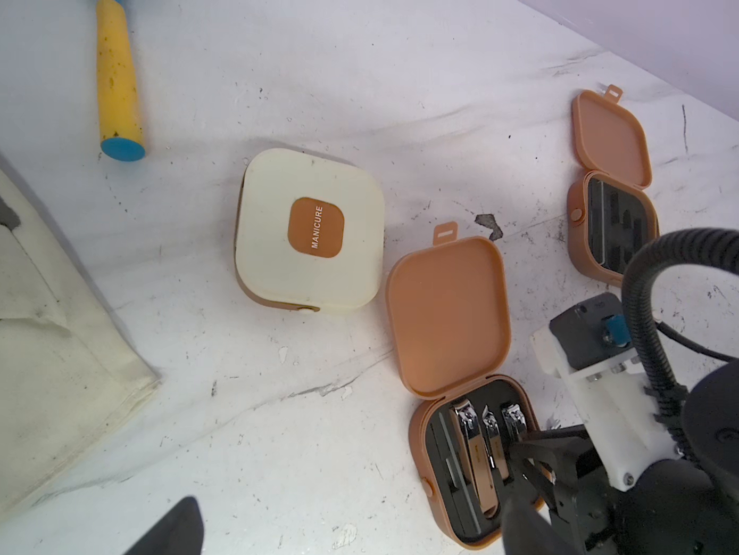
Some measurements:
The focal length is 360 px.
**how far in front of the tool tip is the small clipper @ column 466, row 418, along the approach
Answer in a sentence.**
Only counting the approach direction, the small clipper @ column 466, row 418 is forward of the fingertip plane by 158 mm.

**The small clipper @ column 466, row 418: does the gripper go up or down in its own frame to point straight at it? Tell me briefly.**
Move the gripper down.

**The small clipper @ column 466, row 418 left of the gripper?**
nope

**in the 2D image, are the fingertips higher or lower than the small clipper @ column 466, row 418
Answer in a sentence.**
The fingertips are lower in the 2D image.

